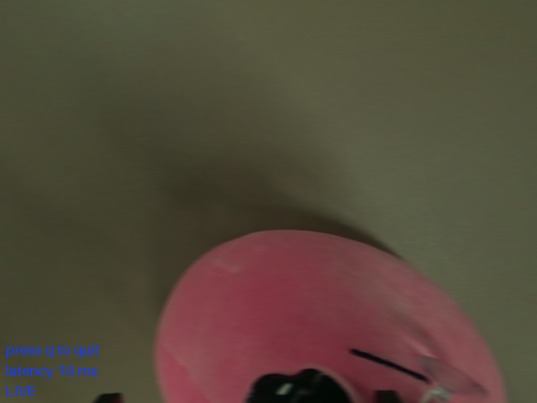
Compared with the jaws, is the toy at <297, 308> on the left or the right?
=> right
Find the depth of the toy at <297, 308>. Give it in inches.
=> 8.4
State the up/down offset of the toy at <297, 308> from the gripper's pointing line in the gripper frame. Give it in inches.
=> up: 0.9
